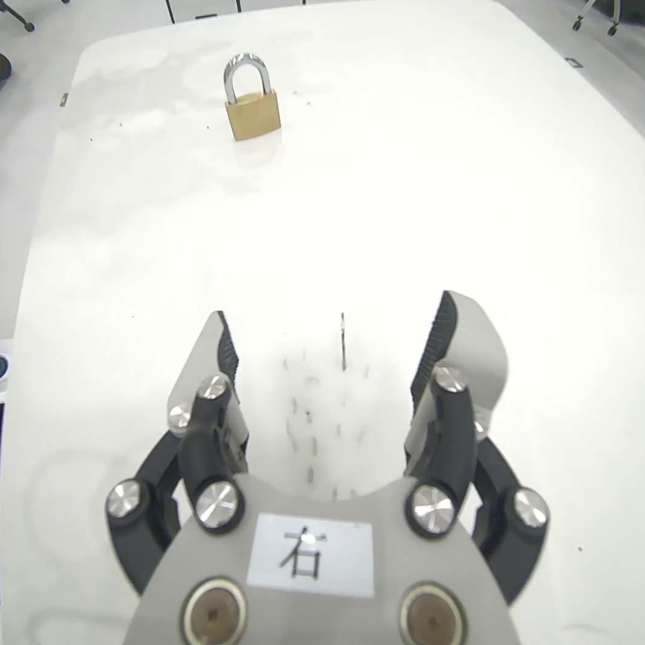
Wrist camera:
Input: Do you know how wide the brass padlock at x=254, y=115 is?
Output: About 4.0 centimeters
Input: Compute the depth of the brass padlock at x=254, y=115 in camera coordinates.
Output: About 25.1 centimeters
